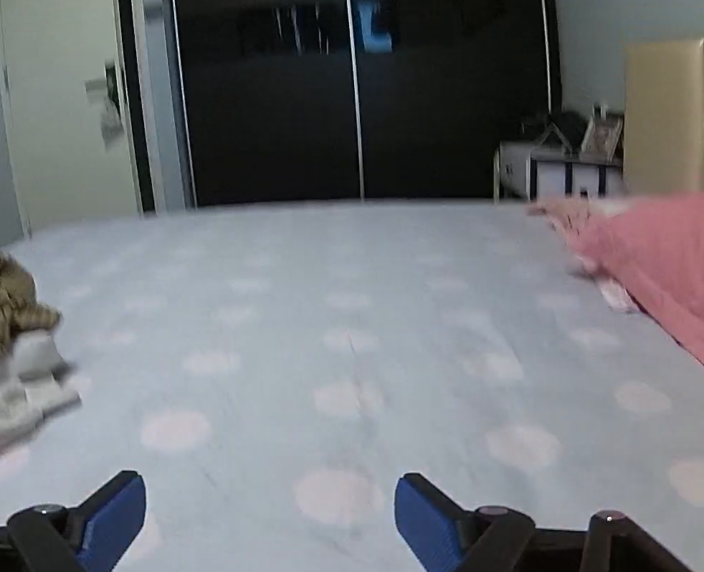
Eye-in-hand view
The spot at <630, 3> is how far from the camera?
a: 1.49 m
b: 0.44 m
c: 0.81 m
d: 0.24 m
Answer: a: 1.49 m
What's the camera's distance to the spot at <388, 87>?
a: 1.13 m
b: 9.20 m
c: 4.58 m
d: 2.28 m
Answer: d: 2.28 m
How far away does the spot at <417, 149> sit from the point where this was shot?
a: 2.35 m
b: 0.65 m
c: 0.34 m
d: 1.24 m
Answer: a: 2.35 m
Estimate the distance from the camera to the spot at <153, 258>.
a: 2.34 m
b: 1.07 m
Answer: b: 1.07 m
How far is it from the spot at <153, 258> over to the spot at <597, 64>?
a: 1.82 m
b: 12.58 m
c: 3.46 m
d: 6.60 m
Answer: a: 1.82 m
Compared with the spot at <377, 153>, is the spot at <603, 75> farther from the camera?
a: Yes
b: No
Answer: b: No
